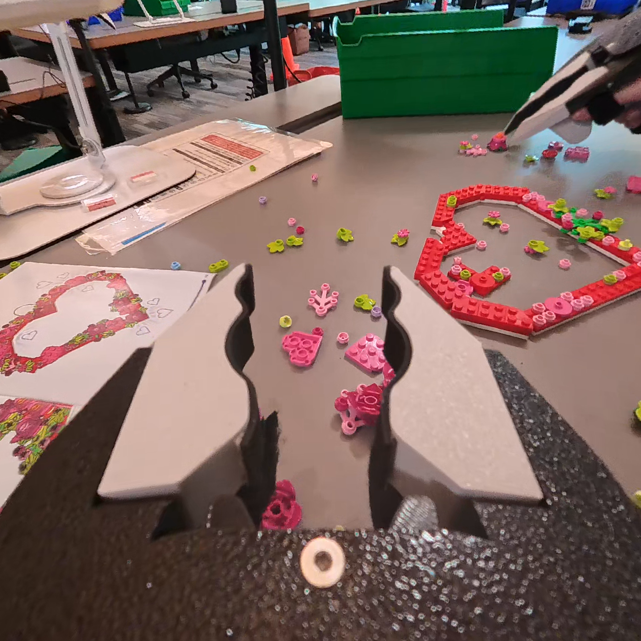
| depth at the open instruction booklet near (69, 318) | 254 mm. |
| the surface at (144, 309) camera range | 262 mm. |
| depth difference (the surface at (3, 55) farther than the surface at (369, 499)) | 2438 mm. |
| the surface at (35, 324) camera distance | 250 mm. |
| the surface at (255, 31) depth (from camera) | 1778 mm. |
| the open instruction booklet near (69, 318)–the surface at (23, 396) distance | 59 mm. |
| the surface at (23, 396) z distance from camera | 215 mm. |
